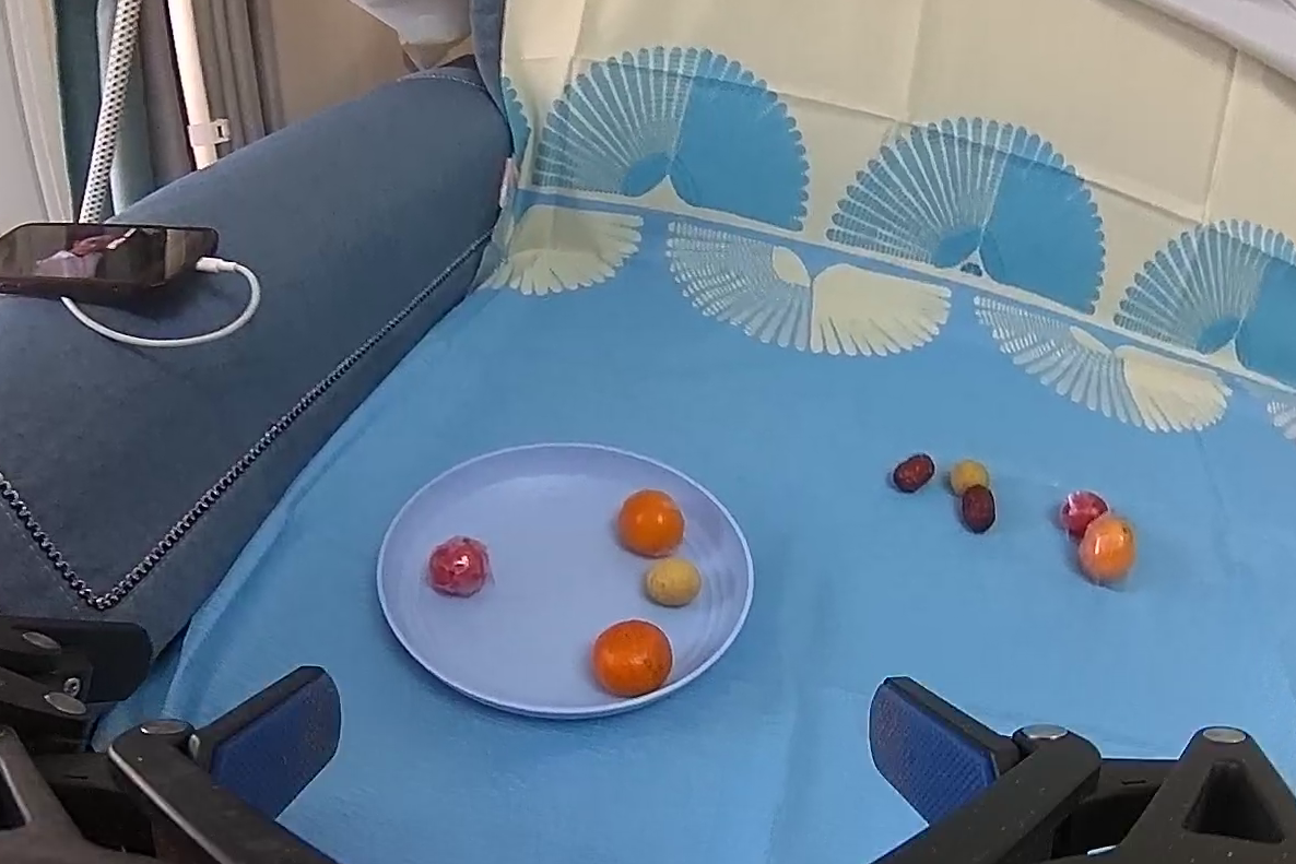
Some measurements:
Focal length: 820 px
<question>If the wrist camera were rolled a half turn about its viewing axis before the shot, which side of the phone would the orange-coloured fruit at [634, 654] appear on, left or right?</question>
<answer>left</answer>
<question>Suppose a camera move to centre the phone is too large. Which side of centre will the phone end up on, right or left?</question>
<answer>right</answer>
